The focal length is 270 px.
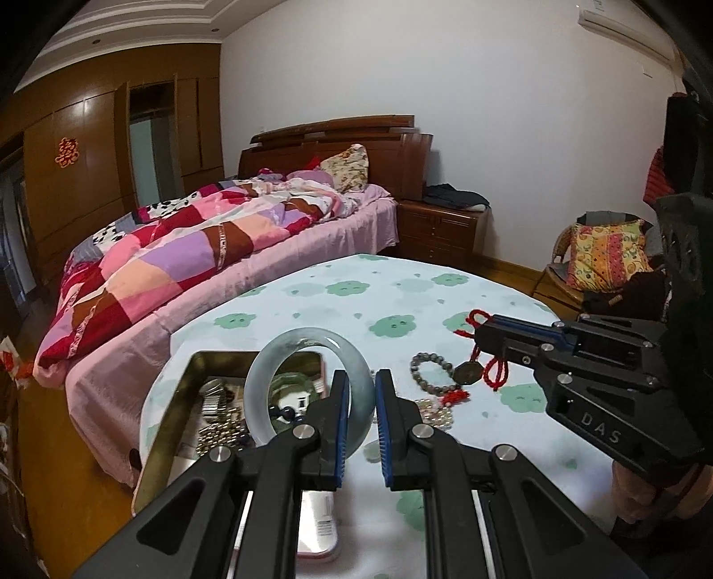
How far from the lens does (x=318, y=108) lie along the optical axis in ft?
6.548

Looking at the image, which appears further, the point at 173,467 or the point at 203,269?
the point at 203,269

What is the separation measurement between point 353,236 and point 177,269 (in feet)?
2.911

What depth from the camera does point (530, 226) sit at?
159.8 cm

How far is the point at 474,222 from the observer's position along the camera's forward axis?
1.455 meters

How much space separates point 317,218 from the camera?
4.356 feet

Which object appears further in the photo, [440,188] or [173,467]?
[440,188]

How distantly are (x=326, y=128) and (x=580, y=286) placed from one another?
210.8 centimetres

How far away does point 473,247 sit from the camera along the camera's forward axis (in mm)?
1532

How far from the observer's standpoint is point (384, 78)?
157.6 cm

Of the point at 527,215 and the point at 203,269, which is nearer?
the point at 203,269

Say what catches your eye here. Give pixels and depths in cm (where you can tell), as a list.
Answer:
- cloud-print tablecloth (401, 303): 42.8 cm
- open metal tin (178, 392): 21.9 cm
- pale jade bangle (285, 352)
- grey bead bracelet (430, 372)
- red cord (477, 319)

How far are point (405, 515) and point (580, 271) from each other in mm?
1174

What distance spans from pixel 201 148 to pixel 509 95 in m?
3.348

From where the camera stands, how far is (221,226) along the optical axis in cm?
97.2

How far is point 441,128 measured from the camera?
5.231 feet

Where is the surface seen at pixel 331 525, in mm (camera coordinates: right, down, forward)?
(-21, 166, 158)

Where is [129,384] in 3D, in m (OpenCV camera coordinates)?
(-0.681, 0.230, 0.576)
